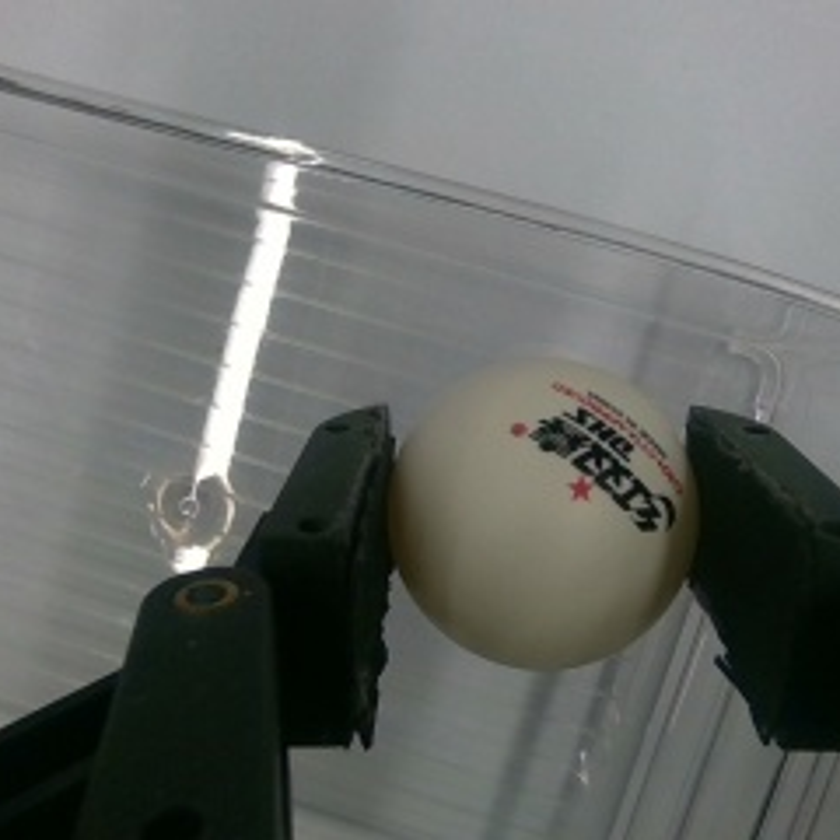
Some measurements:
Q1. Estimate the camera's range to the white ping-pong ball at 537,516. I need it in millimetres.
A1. 72

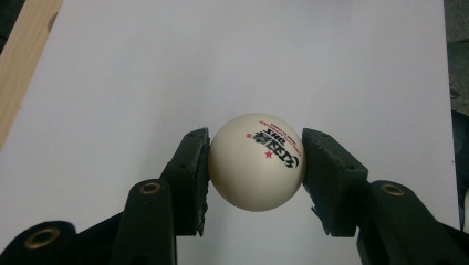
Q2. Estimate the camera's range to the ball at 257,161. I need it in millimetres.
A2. 72

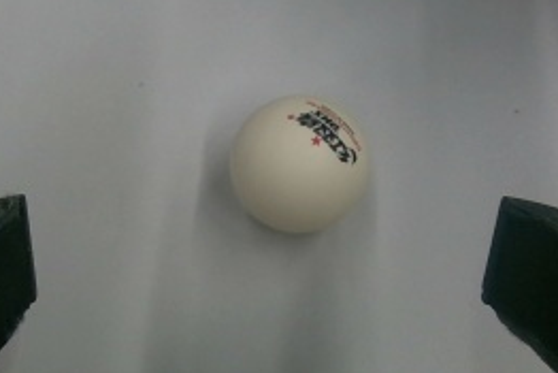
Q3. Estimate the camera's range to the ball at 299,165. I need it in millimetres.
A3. 120

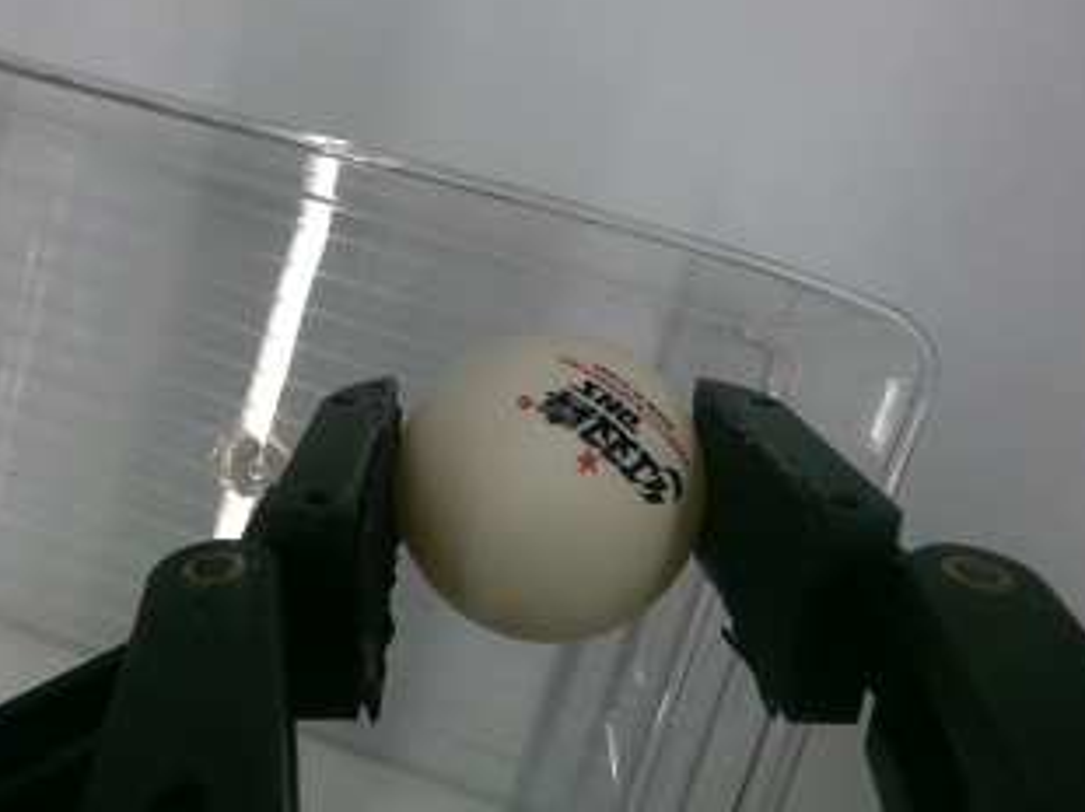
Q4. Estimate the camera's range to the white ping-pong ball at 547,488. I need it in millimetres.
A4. 72

